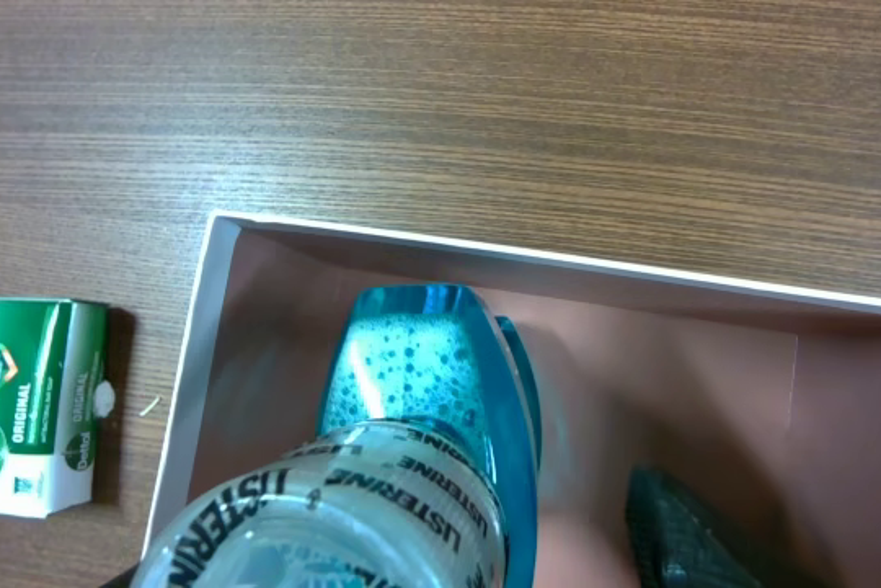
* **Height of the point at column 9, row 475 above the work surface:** 2.8cm
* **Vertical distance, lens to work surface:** 22.1cm
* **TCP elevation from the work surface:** 12.3cm
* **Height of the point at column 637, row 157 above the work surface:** 0.0cm
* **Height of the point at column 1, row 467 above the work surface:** 2.8cm
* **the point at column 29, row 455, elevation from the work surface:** 2.8cm
